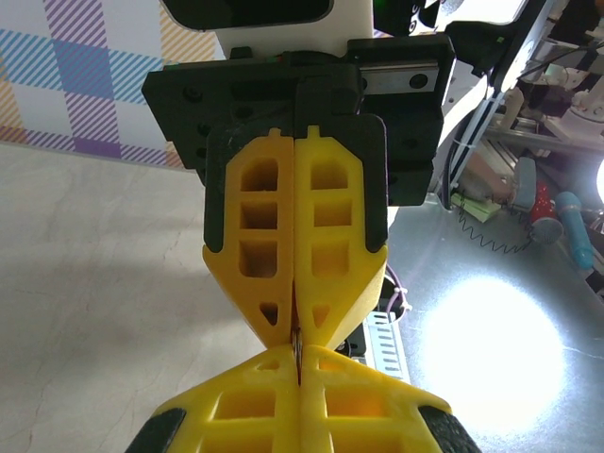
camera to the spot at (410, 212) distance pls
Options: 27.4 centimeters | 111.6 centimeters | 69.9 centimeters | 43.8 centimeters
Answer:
69.9 centimeters
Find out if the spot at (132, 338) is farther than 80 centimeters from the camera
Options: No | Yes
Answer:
No
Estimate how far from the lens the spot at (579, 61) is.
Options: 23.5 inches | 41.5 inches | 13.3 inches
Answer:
23.5 inches
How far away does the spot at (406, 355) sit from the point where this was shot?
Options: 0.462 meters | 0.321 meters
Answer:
0.462 meters
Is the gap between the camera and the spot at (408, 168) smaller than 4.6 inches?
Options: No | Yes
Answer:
No
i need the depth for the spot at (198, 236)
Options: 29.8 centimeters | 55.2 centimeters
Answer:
55.2 centimeters
